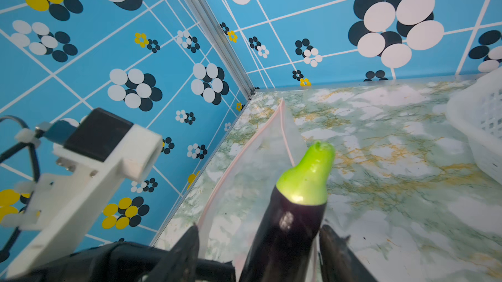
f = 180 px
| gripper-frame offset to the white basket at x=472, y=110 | right by 27.0 centimetres, up by 0.6 centimetres and forward by 15.6 centimetres |
